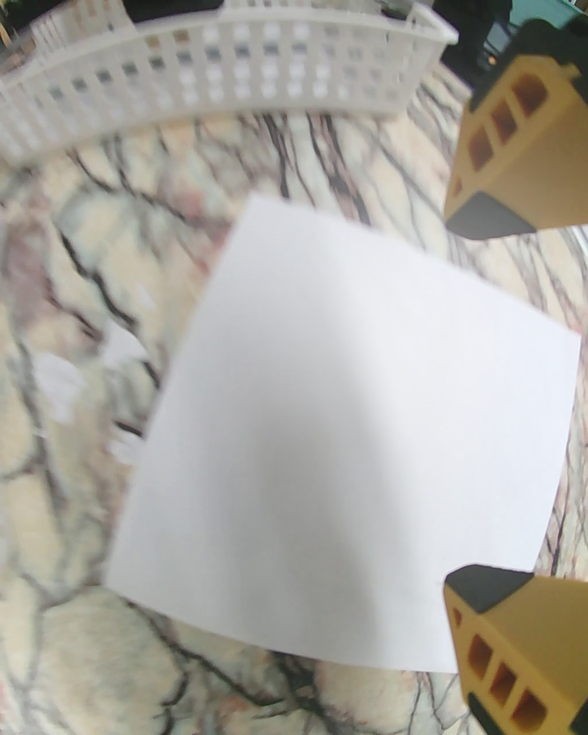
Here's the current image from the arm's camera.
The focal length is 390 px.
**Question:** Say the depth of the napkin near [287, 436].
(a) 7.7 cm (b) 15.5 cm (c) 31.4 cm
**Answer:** b

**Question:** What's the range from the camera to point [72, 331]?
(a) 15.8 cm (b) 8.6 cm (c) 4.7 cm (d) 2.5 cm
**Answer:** a

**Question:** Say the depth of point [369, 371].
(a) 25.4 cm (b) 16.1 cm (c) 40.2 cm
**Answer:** b

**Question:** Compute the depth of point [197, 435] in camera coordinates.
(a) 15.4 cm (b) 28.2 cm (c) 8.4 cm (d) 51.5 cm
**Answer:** a

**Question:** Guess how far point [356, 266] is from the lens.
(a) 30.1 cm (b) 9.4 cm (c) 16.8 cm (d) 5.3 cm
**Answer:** c

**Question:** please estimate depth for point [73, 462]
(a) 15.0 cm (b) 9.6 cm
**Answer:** a

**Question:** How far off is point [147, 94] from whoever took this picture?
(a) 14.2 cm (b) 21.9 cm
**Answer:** a

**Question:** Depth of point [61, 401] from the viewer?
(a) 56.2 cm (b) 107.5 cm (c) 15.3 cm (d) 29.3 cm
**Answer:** c

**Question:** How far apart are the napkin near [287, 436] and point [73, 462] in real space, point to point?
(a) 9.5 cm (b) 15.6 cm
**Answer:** a

